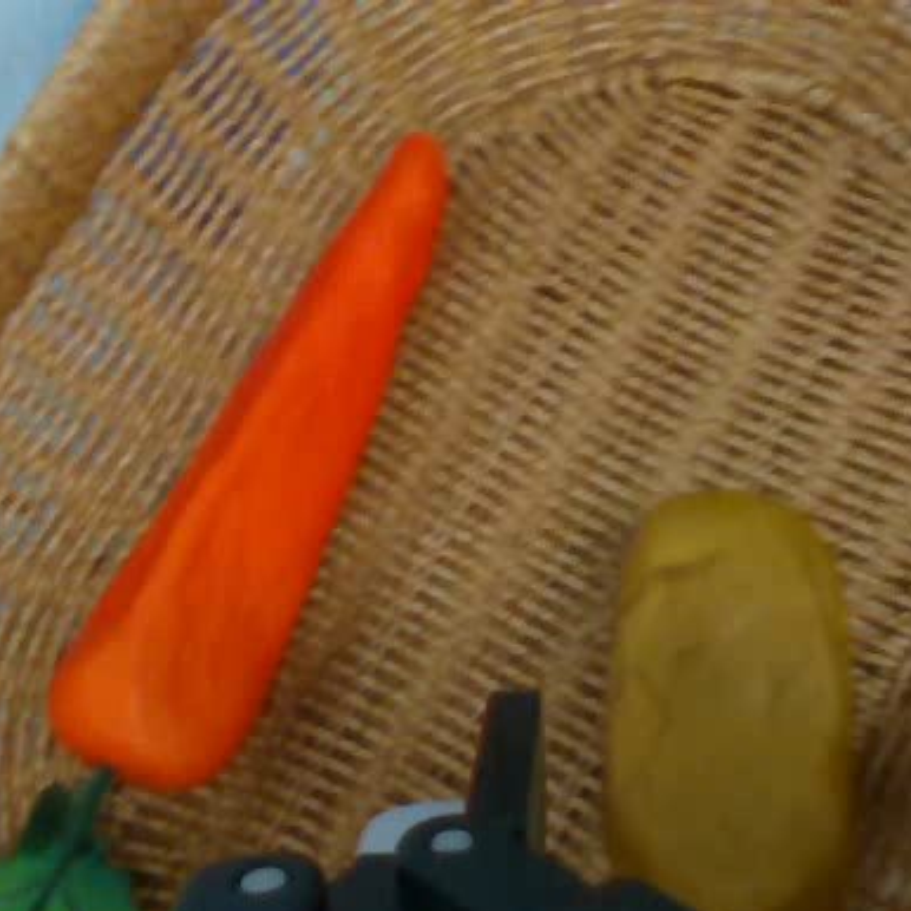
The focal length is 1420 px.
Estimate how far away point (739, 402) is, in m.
0.340
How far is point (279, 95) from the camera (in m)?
0.360
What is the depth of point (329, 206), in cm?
36.8
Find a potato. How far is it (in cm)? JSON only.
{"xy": [728, 768], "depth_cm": 26.1}
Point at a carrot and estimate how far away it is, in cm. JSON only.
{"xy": [166, 673], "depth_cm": 29.7}
